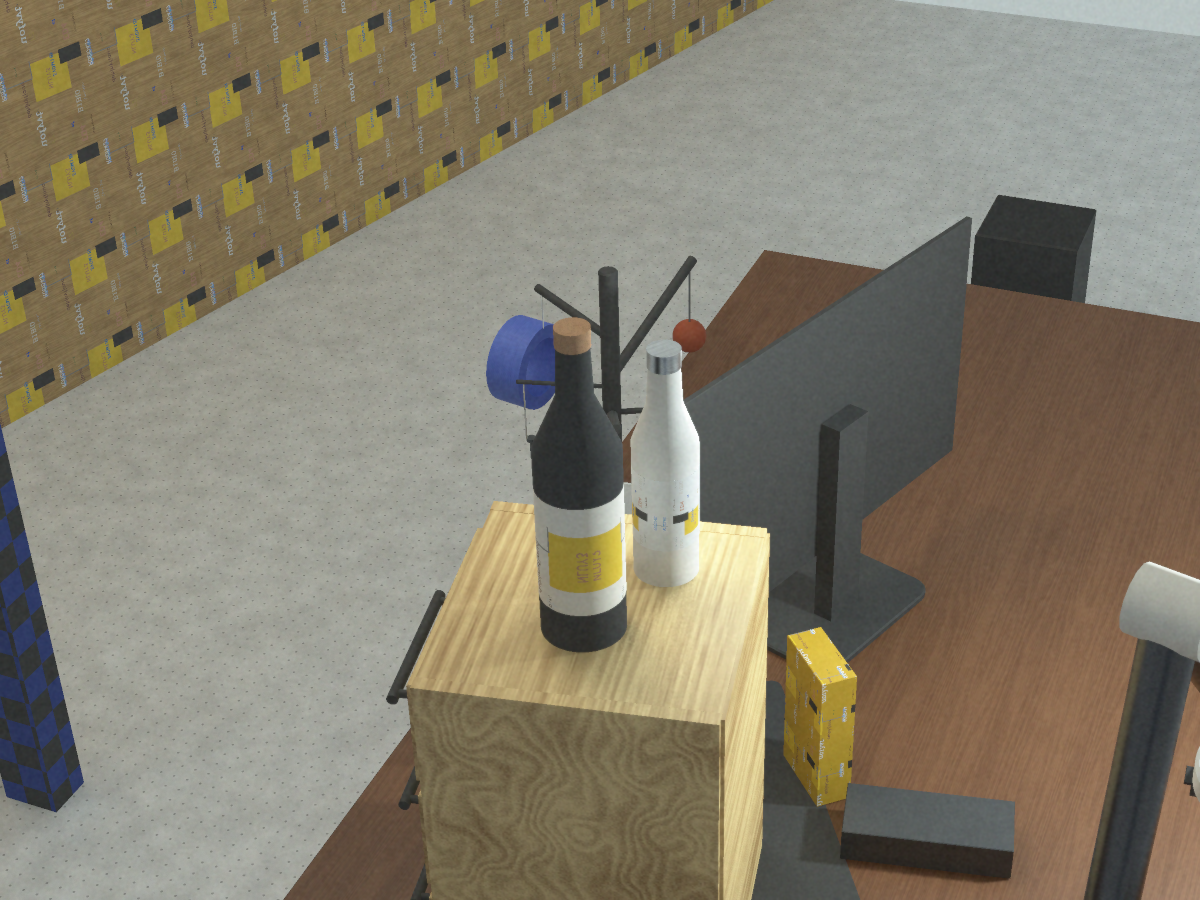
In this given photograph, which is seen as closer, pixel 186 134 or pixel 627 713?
pixel 627 713

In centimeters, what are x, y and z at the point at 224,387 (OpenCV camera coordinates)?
(-83.9, -14.0, 436.9)

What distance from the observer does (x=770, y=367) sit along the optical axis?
81.70 inches

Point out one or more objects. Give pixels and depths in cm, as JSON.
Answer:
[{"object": "box", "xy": [928, 830], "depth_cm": 199.7}]

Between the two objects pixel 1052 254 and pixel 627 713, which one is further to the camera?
pixel 1052 254

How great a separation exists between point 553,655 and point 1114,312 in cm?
155.9

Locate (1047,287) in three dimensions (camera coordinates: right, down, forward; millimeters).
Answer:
(912, -331, 3984)

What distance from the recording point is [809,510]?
2.252 m

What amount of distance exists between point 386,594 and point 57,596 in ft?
2.076

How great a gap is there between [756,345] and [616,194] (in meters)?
2.295

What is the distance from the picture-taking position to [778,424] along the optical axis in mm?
2130

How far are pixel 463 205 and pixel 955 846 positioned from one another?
3.365 meters

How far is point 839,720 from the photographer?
2.028 metres

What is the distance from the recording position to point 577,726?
1634 mm

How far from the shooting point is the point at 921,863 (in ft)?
6.570

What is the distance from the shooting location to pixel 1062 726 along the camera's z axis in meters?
2.183

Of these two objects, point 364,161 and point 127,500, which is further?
point 364,161

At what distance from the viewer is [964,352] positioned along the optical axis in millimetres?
2867
